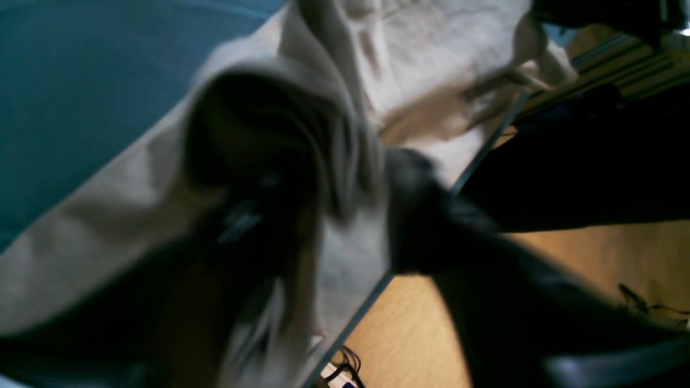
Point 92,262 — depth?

148 millimetres

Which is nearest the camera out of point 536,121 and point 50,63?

point 50,63

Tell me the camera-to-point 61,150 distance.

154 millimetres

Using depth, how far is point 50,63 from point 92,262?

112 millimetres

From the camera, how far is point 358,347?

1016 millimetres

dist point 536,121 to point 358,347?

899 millimetres

